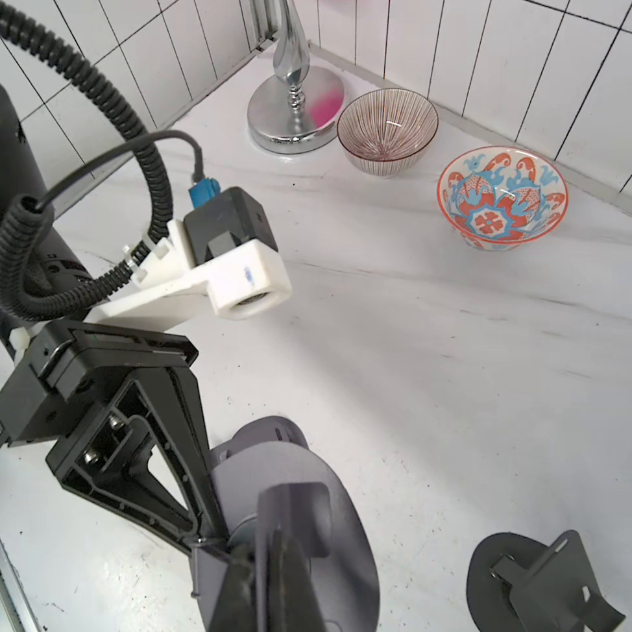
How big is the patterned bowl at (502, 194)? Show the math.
True span ≈ 10.8 cm
Edge pixels: (483, 147), (522, 243)
Apparent span = √((522 − 483)² + (243 − 147)²) = 104 px
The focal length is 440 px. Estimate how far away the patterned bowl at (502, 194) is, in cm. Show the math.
Depth = focal length × true span / apparent span = 440 × 10.8 / 104 = 45.7 cm
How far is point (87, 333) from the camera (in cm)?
18.6
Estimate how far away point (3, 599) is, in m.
0.421
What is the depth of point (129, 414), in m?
0.193
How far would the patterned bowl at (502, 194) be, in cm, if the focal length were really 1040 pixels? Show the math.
Depth = focal length × true span / apparent span = 1040 × 10.8 / 104 = 108.0 cm
